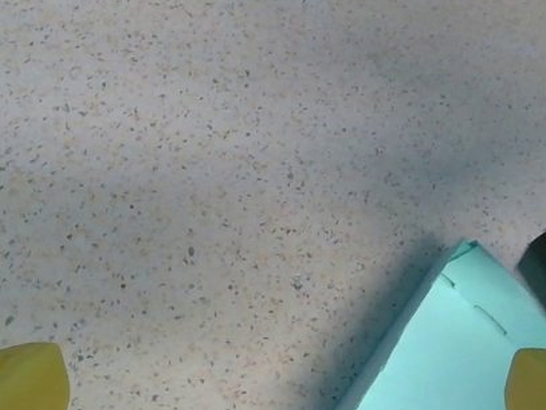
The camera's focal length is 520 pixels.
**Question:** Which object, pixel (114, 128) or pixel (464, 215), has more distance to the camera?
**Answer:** Pixel (464, 215)

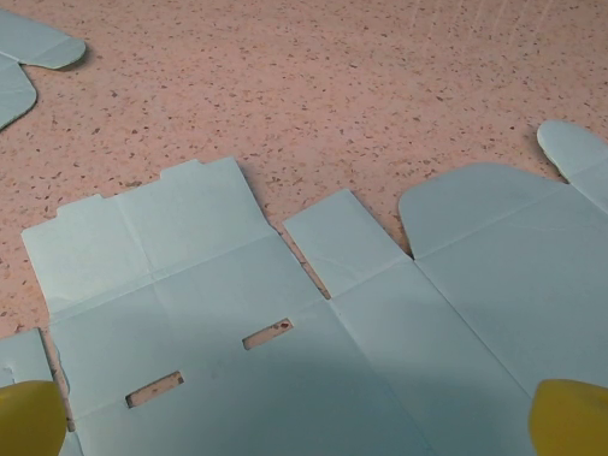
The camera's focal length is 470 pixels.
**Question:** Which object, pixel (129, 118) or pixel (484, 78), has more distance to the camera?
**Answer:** Pixel (484, 78)

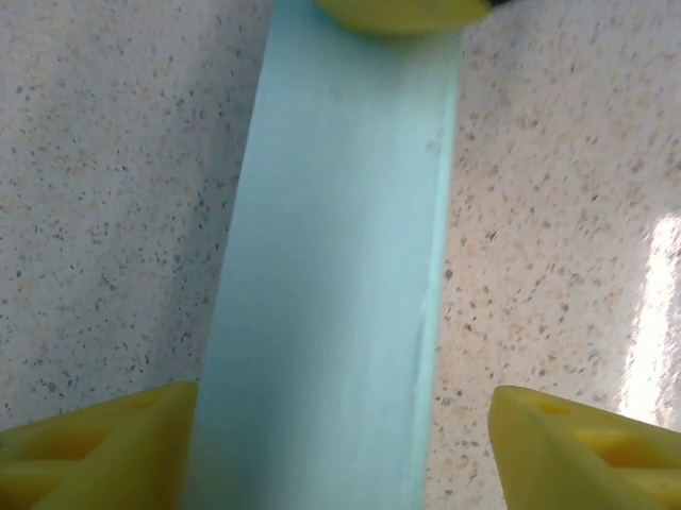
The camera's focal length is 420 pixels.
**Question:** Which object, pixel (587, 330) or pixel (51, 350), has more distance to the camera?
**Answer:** Pixel (51, 350)

